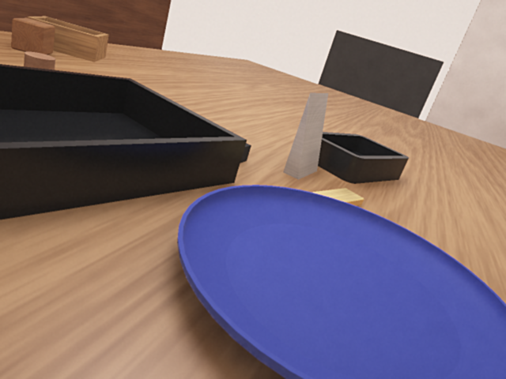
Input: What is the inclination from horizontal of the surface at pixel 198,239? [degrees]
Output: 23°.
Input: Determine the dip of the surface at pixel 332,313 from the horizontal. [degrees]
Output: 0°.
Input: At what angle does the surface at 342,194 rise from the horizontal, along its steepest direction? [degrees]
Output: 0°.
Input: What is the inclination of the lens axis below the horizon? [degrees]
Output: 21°.
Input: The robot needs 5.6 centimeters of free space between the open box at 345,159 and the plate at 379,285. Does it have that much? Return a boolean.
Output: True
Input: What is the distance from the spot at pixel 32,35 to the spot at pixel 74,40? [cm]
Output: 6.5 centimeters.
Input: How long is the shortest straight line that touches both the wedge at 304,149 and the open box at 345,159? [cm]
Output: 1.4 centimeters.
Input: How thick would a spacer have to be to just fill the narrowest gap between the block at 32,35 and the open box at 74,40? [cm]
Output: 2.3 centimeters.
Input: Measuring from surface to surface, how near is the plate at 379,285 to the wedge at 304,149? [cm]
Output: 6.6 centimeters.
